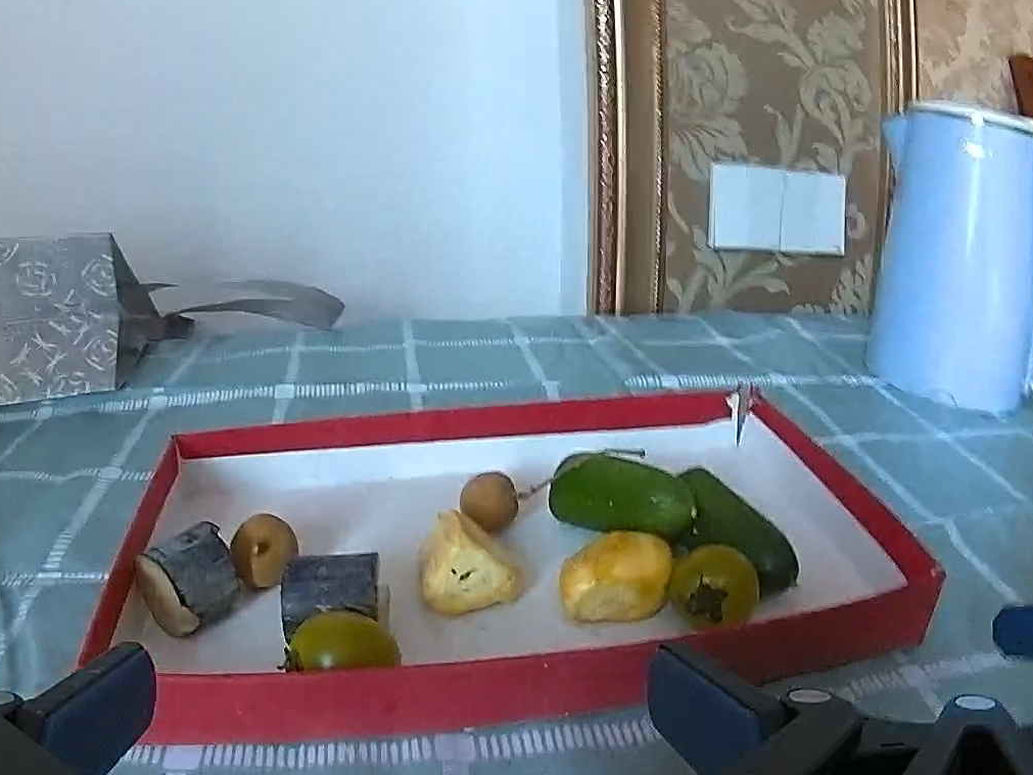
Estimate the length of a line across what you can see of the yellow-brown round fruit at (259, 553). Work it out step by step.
Physical size ≈ 3.0 cm
Edge pixels: (242, 581), (281, 519)
Size in pixels = √((281 − 242)² + (581 − 519)²) = 73 px
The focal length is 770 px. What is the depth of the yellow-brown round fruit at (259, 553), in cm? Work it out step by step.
Depth = focal length × physical size ÷ size in pixels = 770 × 3.0 ÷ 73 = 31.6 cm
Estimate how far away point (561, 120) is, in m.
0.756
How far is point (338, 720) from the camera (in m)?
0.232
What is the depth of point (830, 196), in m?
0.710
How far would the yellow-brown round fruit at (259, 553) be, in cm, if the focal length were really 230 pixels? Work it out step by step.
Depth = focal length × physical size ÷ size in pixels = 230 × 3.0 ÷ 73 = 9.5 cm
